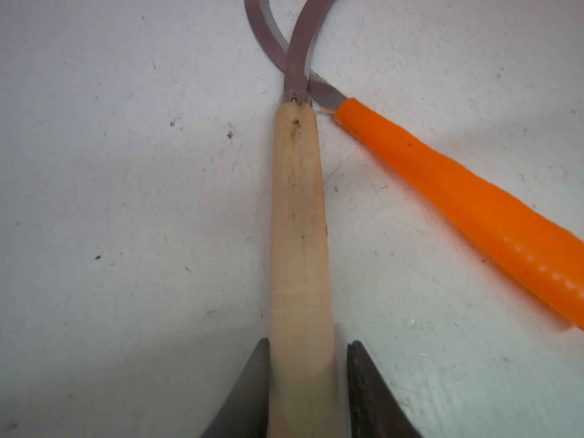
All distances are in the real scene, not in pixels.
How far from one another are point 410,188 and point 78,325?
0.509ft

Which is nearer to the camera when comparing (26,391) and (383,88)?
(26,391)

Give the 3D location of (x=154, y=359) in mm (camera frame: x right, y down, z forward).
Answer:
(-54, 52, 102)

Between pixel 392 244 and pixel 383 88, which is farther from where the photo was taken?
pixel 383 88

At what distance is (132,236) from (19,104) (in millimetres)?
97

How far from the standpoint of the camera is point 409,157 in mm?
109

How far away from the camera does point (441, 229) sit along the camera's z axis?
0.365ft

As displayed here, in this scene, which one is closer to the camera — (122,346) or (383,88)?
(122,346)

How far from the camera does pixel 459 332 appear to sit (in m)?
0.100

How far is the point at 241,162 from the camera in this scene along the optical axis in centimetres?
12.3

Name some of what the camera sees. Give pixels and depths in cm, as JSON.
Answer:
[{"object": "orange-handled sickle", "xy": [487, 219], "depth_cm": 9.6}]

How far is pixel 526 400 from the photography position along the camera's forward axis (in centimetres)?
9.2

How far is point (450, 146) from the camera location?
12.3cm

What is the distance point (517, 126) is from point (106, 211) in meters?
0.214

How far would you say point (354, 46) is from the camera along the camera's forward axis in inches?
5.63

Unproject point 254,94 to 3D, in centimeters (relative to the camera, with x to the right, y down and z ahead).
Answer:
(-2.0, -6.4, 13.4)

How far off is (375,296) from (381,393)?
0.136 feet

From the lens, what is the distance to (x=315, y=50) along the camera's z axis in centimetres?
14.3
